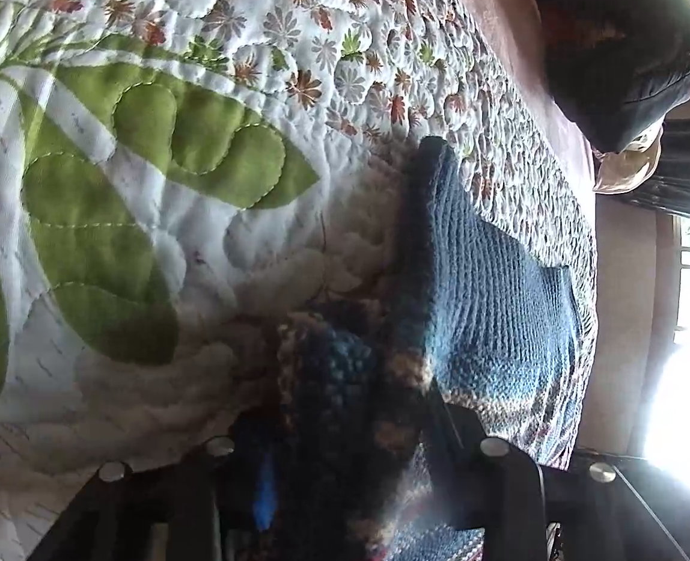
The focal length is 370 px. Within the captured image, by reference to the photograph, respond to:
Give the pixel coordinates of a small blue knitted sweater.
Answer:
(500, 293)

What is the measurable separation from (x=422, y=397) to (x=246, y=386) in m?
0.051

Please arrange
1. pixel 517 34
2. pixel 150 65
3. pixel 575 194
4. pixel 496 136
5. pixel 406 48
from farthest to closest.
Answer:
pixel 575 194, pixel 517 34, pixel 496 136, pixel 406 48, pixel 150 65

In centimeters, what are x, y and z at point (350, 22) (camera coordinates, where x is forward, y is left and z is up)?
(11.7, -0.1, 9.9)

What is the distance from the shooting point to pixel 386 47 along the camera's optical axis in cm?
13.6

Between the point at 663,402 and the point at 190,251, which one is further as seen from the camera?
the point at 663,402

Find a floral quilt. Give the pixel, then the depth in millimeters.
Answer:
(54, 315), 64 millimeters

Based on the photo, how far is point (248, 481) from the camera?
7.0 centimetres

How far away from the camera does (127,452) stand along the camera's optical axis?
78 mm

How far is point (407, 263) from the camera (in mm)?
132

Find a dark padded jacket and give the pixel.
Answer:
(618, 15)

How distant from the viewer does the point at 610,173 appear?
59.1 cm

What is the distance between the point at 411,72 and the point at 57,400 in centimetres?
18.1

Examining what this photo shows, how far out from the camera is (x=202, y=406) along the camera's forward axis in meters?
0.094

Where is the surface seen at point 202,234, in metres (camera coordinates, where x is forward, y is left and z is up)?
(0.090, 0.036, 0.012)

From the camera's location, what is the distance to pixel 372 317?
0.115m

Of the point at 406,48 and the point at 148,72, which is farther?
the point at 406,48

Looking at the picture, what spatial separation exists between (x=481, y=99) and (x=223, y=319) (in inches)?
8.26

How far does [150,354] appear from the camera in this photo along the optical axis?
8.3cm

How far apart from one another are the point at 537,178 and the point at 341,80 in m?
0.269
